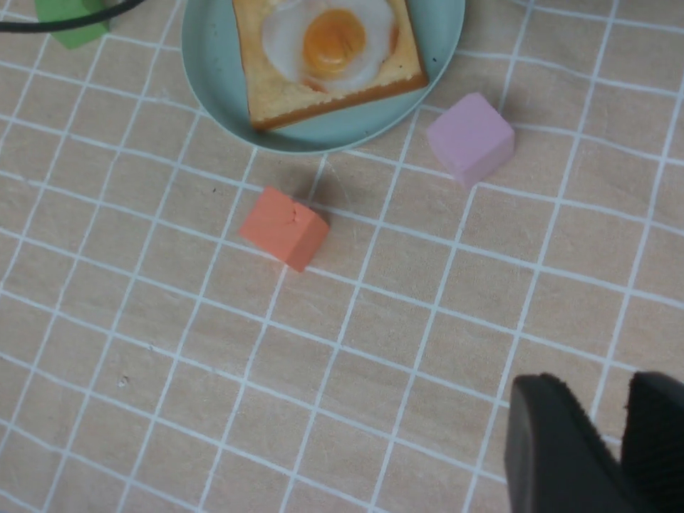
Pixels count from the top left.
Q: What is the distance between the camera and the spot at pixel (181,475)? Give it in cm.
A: roughly 38.8 centimeters
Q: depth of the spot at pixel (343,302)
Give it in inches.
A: roughly 15.4 inches
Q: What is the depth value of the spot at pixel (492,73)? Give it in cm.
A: roughly 40.0 centimeters
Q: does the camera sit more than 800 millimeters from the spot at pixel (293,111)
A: no
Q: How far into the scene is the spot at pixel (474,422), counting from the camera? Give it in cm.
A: roughly 35.7 centimeters
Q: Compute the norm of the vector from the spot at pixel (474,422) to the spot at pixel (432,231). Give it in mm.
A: roughly 113 millimeters
